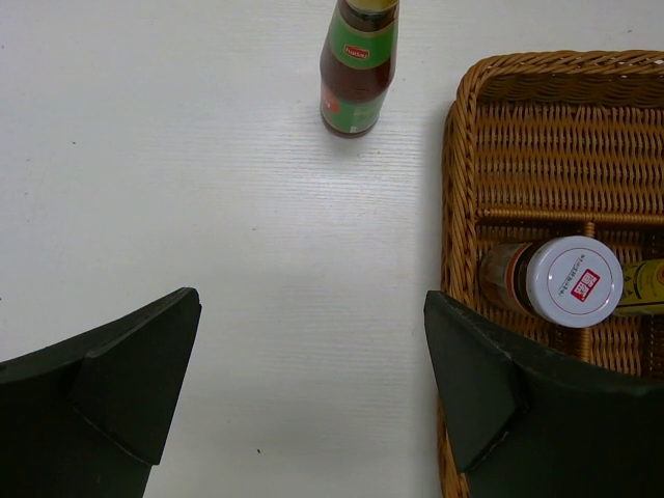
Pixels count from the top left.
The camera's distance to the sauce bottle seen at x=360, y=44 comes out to 22.5 centimeters.
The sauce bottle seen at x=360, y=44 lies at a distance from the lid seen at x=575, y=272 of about 20.0 centimeters.
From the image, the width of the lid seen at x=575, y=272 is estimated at 6.3 centimeters.
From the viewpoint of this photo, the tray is 36.6 centimeters away.
